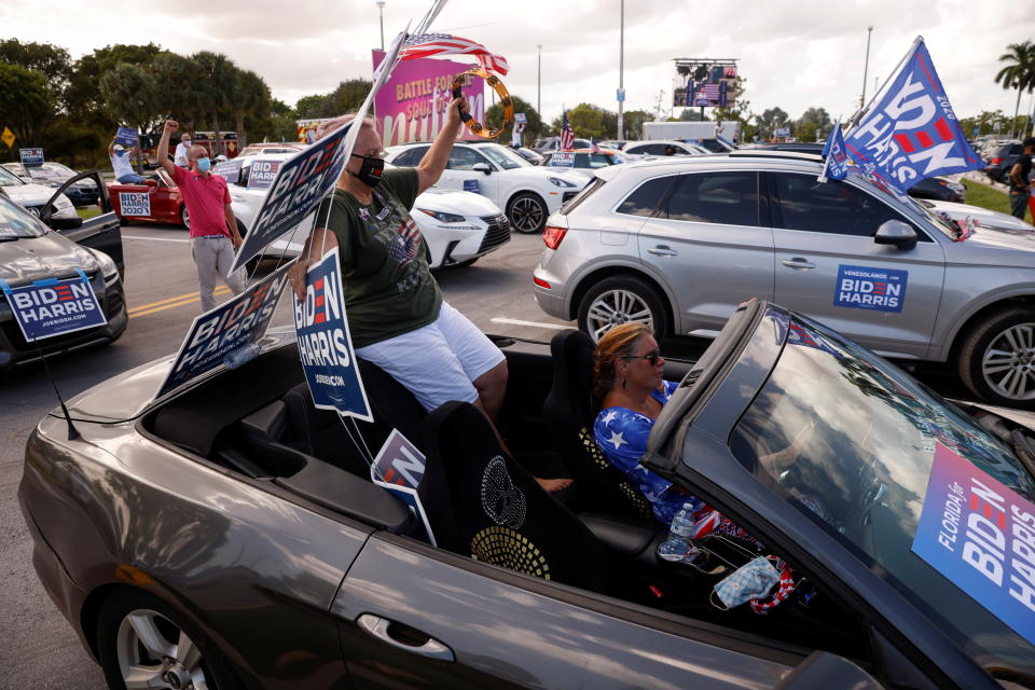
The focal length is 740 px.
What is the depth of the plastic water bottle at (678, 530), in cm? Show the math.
Edges: (692, 504), (665, 560)
Actual size ~ 17.6 cm
Size in the image = sqrt((692 - 665)**2 + (560 - 504)**2) = 62 px
Depth = focal length * actual size / size in the image = 740 * 17.6 / 62 = 210.1 cm
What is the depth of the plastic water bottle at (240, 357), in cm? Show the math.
Edges: (224, 364), (261, 345)
Actual size ~ 14.8 cm
Size in the image = sqrt((261 - 224)**2 + (364 - 345)**2) = 42 px
Depth = focal length * actual size / size in the image = 740 * 14.8 / 42 = 260.8 cm
